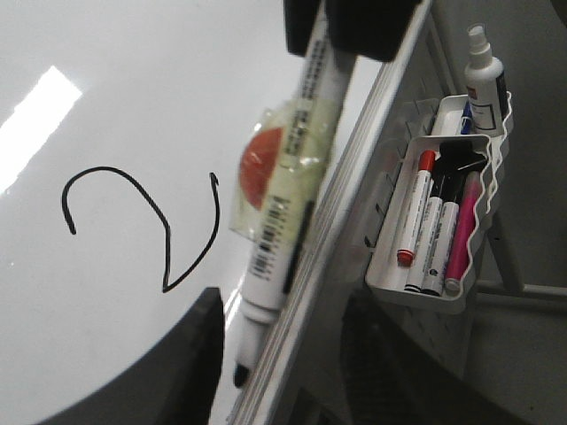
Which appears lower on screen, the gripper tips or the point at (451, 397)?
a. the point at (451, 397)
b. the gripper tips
a. the point at (451, 397)
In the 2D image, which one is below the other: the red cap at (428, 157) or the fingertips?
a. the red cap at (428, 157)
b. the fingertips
b. the fingertips
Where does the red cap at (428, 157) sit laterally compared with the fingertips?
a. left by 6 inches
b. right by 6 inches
b. right by 6 inches
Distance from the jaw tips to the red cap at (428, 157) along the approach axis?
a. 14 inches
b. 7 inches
a. 14 inches
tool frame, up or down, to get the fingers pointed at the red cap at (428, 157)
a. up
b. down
b. down
